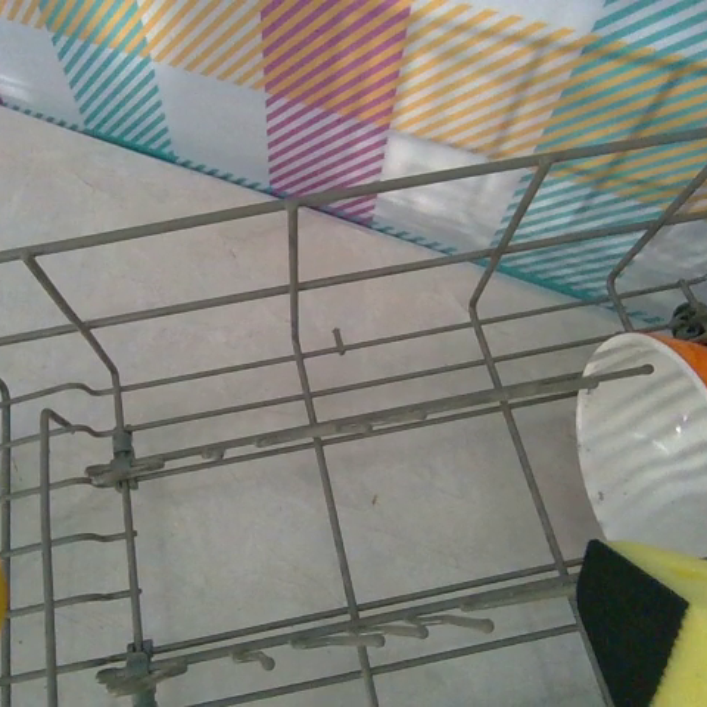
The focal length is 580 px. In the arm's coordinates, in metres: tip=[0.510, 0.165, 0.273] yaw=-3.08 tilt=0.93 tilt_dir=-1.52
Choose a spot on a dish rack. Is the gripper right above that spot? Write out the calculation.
Dish rack: pixel (134, 669)
Spot straight below the gripper: (289, 629)
Error right in the image ≈ -0.075 m
Error up in the image ≈ -0.018 m
Image right, in the arm's axes = (cos(yaw), sin(yaw)) = (cos(-3.08), sin(-3.08)) = (-0.998, -0.062)
Image up, in the arm's axes = (-sin(yaw), cos(yaw)) = (0.062, -0.998)
Move = error right · image right + error up · image up = -0.075 · (-0.998, -0.062) + (-0.018) · (0.062, -0.998) = (0.074, 0.023) m
New position = tip + move = (0.510, 0.165) + (0.074, 0.023) = (0.584, 0.188) m
Length of the move = √(0.074² + 0.023²) = 0.077 m
Lined up (within 0.02 m)? 0.077 ≥ 0.02, so no
